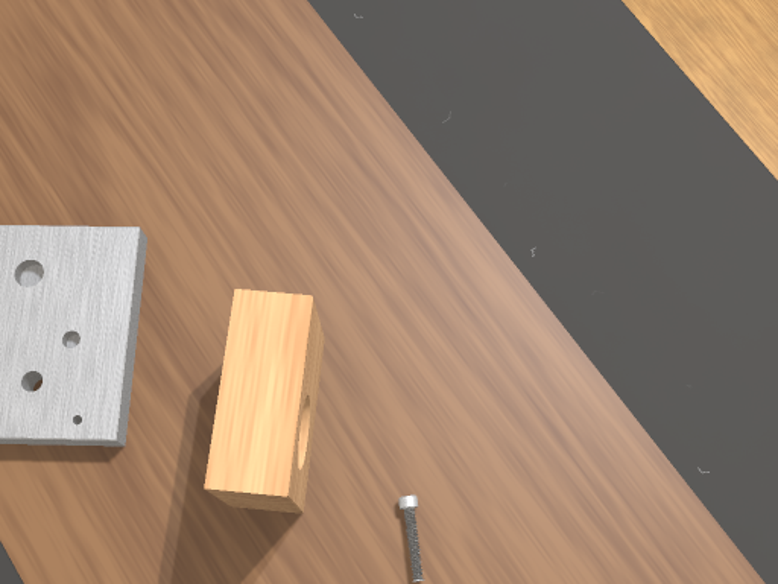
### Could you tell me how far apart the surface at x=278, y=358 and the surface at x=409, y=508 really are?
Approx. 0.088 m.

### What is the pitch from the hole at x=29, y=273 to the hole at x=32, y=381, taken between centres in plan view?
Approx. 0.048 m.

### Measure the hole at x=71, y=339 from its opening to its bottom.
Approx. 0.006 m.

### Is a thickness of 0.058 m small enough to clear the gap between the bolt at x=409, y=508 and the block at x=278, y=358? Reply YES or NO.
NO.

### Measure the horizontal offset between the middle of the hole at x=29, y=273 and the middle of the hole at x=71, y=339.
Approx. 0.037 m.

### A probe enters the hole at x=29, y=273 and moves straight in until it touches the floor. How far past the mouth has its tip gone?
Approx. 0.007 m.

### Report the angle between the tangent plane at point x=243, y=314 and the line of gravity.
Approx. 90°.

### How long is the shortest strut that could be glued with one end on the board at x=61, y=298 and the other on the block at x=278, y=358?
Approx. 0.048 m.

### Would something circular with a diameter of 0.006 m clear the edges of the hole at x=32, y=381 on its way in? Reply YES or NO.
YES.

